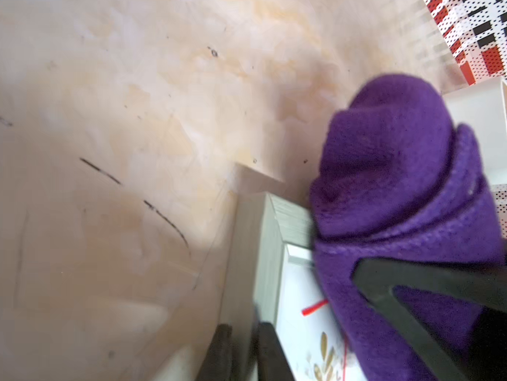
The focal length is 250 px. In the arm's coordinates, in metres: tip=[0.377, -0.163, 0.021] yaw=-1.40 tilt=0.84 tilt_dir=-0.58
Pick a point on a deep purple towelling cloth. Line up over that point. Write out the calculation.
Deep purple towelling cloth: pixel (401, 199)
Spot straight below the gripper: (239, 336)
Error right in the image: about 0.044 m
Error up in the image: about 0.048 m
Image right, in the arm's axes = (cos(yaw), sin(yaw)) = (cos(-1.40), sin(-1.40)) = (0.170, -0.985)
Image up, in the arm's axes = (-sin(yaw), cos(yaw)) = (0.985, 0.170)
Move = error right * image right + error up * image up = 0.044 * (0.170, -0.985) + 0.048 * (0.985, 0.170) = (0.055, -0.035) m
Target = tip + move = (0.377, -0.163) + (0.055, -0.035) = (0.432, -0.198) m
Distance to move = sqrt(0.055^2 + (-0.035)^2) = 0.065 m
Lined up already (within 0.02 m)? 0.065 >= 0.02, so no
